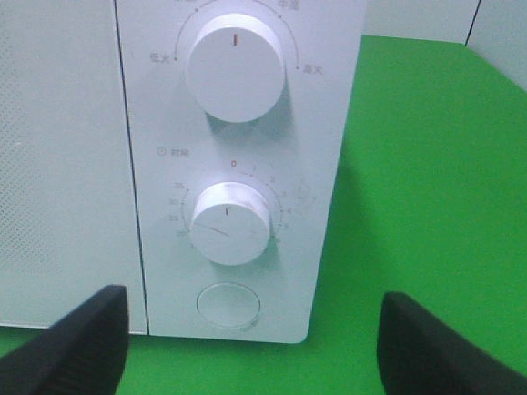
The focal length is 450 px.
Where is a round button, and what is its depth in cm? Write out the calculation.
Pixel: (229, 306)
Endpoints: (197, 305), (259, 305)
Apparent size = 259 - 197 = 62 px
True size ≈ 3.5 cm
Distance = focal length · true size / apparent size = 450 · 3.5 / 62 = 25.4 cm
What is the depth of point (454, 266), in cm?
36.7
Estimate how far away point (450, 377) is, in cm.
8.7
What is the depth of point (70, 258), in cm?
23.5
